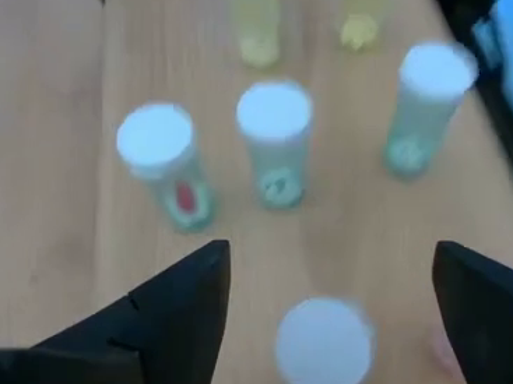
| Fingers up or down in cam image for the white-capped medicine bottle at (155, 131) | up |
| the white-capped medicine bottle at (155, 131) side relative to gripper (left/right) | left |
| the white-capped medicine bottle at (155, 131) depth value (centimetres) | 15.7 |
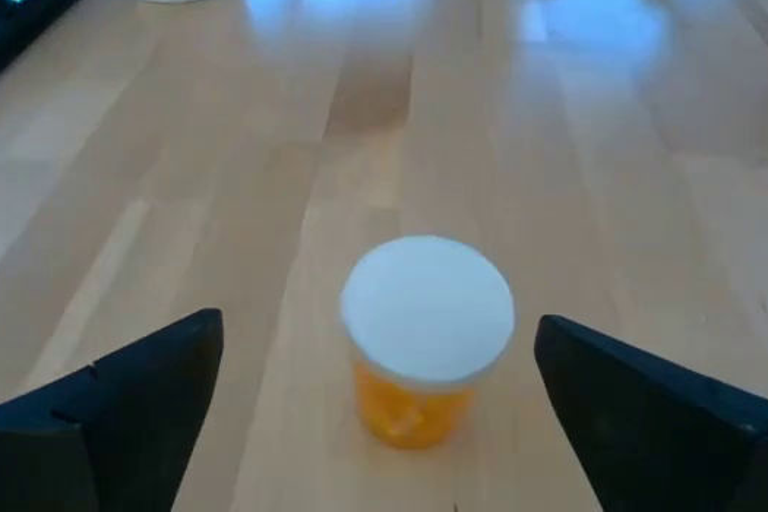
| the wide white cap at (426, 297) side relative to gripper (left/right) | right |
| the wide white cap at (426, 297) depth value (centimetres) | 12.8 |
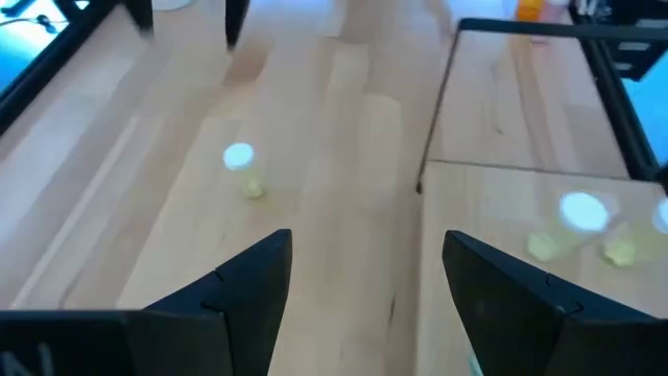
| the bottle at (240, 155) side relative to gripper (left/right) | left |
| the bottle at (240, 155) depth value (centimetres) | 30.1 |
